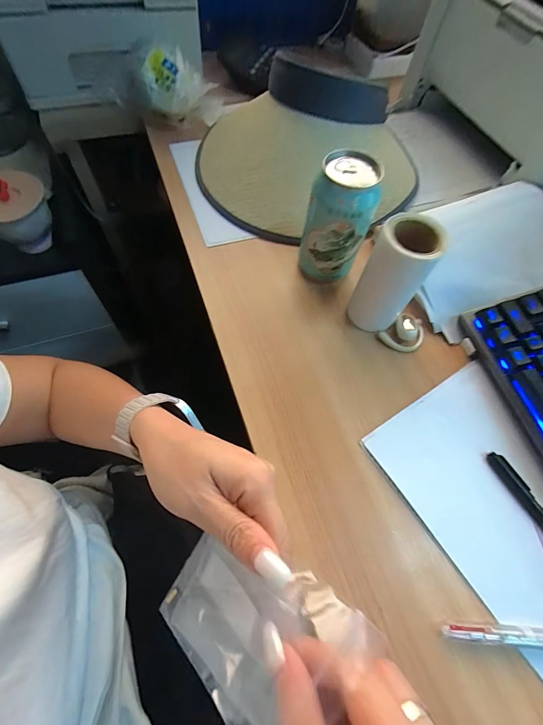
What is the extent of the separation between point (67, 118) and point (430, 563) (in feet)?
2.39

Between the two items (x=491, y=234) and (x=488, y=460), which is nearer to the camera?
(x=488, y=460)

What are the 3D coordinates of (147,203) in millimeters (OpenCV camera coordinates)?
(-238, -304, 620)

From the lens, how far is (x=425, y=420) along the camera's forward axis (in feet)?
1.00

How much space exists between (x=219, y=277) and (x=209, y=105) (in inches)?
11.28

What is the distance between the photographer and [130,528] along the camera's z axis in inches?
14.81

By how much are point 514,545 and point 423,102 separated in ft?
2.17

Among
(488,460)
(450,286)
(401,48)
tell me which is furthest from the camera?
(401,48)

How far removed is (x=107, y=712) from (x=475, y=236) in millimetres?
578

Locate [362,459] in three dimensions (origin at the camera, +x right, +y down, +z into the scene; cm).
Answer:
(8.2, 8.8, 28.6)

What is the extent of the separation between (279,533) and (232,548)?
0.083ft

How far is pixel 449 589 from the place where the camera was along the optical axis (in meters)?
0.24

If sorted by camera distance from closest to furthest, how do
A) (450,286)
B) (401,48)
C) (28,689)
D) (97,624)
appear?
(28,689)
(97,624)
(450,286)
(401,48)

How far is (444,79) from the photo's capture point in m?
0.50

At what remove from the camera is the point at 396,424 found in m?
0.30

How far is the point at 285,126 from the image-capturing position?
383 millimetres

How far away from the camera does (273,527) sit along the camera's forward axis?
166 millimetres

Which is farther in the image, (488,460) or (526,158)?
(526,158)

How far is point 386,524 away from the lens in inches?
10.35

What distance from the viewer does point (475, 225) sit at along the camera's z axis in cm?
37.1

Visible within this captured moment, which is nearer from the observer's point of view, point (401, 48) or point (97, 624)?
point (97, 624)

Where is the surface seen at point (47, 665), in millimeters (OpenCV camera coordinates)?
(-139, 188, 191)

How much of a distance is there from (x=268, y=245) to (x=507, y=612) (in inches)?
16.28
